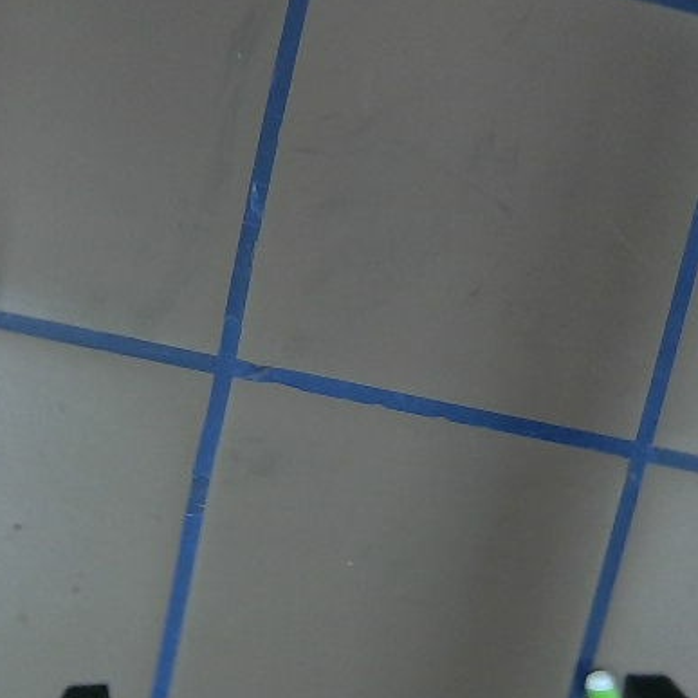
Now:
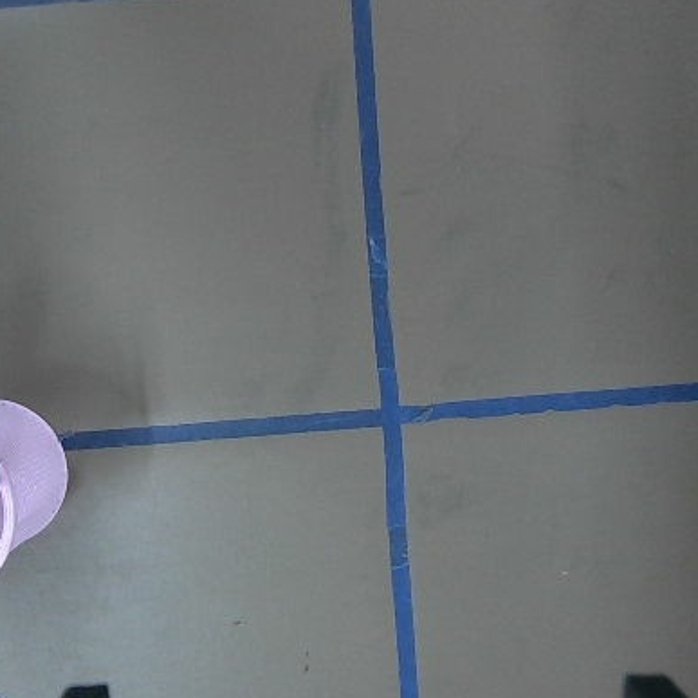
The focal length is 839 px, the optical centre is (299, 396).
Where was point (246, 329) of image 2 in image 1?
[104, 237]
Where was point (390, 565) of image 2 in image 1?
[184, 510]
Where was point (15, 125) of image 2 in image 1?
out of view
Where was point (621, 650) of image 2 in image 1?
[384, 648]
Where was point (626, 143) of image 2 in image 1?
[526, 169]
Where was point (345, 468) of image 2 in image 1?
[166, 404]
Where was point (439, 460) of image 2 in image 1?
[260, 423]
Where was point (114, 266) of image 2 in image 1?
out of view
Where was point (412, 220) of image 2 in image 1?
[299, 180]
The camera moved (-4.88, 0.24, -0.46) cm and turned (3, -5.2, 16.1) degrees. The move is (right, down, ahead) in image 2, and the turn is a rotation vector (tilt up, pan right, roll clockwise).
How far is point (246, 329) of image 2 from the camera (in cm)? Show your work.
In image 1: (104, 237)
Lens distortion: small
With the camera's turn undone = (104, 237) rotated by (-3, 5.2, -16.1) degrees = (154, 332)
Disparity in x = 154 − 246 = -92 px
Pixels from centre = 154 − 299 = -145 px
Depth = (focal length × move right − pixels from centre × move ahead) / disparity = (839 × (-4.88) − (-145) × (-0.46)) / (-92) = (-4094.32 − 66.7) / (-92) = -4161.02 / (-92) = 45.2 cm
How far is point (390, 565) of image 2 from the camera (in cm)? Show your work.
In image 1: (184, 510)
Lens distortion: small
With the camera's turn undone = (184, 510) rotated by (-3, 5.2, -16.1) degrees = (301, 571)
Disparity in x = 301 − 390 = -89 px
Pixels from centre = 301 − 299 = 2 px
Depth = (focal length × move right − pixels from centre × move ahead) / disparity = (839 × (-4.88) − 2 × (-0.46)) / (-89) = (-4094.32 − (-0.92)) / (-89) = -4093.4 / (-89) = 46.0 cm
